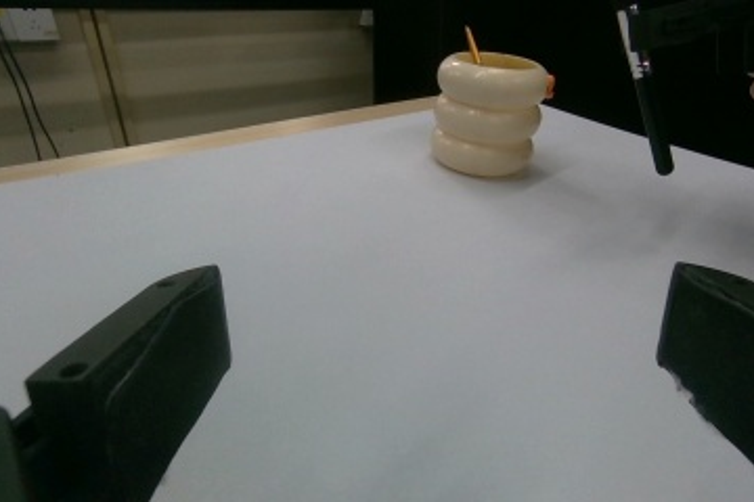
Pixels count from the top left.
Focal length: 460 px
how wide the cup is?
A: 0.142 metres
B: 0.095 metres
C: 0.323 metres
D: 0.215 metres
B: 0.095 metres
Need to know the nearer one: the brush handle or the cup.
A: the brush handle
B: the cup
A: the brush handle
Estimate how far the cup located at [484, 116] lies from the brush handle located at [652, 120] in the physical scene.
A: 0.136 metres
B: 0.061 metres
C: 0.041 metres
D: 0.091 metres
A: 0.136 metres
